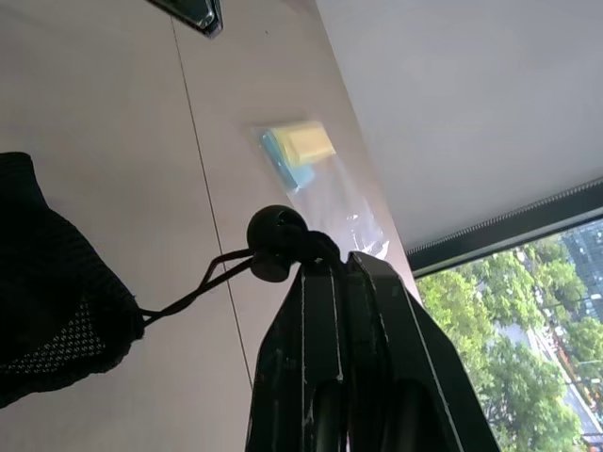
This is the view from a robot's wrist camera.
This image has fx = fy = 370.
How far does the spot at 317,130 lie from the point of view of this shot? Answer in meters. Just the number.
0.503
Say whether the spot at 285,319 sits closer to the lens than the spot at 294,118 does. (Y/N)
Y
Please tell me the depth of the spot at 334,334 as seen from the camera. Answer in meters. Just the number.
0.067
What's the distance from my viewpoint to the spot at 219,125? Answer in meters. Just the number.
0.395
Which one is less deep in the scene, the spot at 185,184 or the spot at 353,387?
spot at 353,387
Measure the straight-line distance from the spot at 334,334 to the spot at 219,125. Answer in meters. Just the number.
0.363
